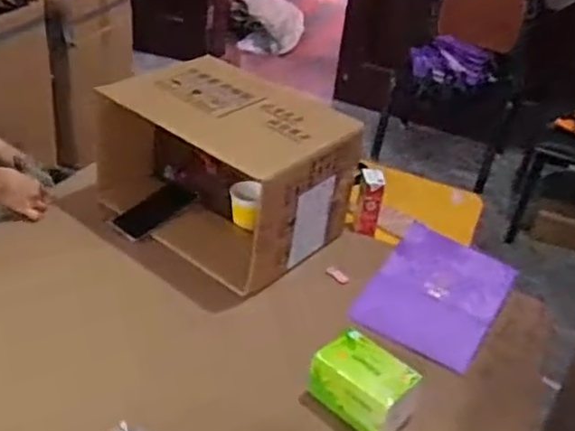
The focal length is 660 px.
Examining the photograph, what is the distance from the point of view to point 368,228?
3.958 ft

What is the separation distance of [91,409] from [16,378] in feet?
0.408

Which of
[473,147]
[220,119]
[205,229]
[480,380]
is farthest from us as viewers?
[473,147]

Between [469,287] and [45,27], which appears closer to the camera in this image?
[469,287]

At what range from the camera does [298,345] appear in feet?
3.003

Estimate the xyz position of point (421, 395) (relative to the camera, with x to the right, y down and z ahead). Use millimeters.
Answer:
(178, 239, 884)

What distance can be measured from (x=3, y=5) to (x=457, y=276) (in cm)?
138.4

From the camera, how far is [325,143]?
1.031m

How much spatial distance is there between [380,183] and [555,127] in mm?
1004

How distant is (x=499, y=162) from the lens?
88.60 inches

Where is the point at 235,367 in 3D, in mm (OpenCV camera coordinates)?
(-74, 217, 949)

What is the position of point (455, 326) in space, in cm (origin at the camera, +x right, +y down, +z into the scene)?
(26.3, 17.4, 104.1)

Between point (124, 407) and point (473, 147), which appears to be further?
point (473, 147)

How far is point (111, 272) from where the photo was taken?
1.018 meters

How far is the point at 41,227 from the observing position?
1034mm

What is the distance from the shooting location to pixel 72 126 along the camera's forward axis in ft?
7.310

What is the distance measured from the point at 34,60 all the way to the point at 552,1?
65.04 inches

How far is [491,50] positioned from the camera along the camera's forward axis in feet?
6.598

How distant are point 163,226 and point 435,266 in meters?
0.471

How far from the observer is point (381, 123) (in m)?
2.433

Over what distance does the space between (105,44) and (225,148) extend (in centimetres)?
135.2

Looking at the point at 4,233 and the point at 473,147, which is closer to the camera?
the point at 4,233

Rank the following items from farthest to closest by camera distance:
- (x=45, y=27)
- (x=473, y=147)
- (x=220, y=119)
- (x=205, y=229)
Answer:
(x=473, y=147), (x=45, y=27), (x=205, y=229), (x=220, y=119)
